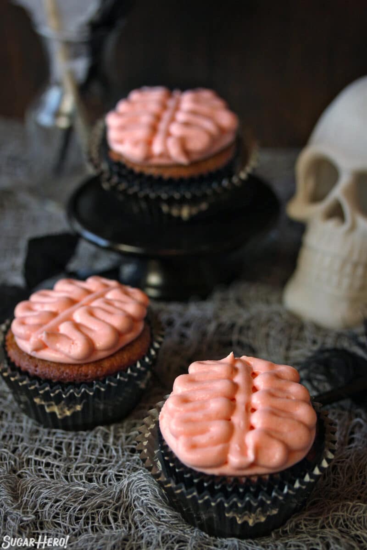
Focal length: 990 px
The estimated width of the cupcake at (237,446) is 7.3 centimetres.
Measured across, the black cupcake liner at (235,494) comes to 6.0 centimetres.
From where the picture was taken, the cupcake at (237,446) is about 36.1 centimetres away.
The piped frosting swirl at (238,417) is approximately 5.8 centimetres in width.
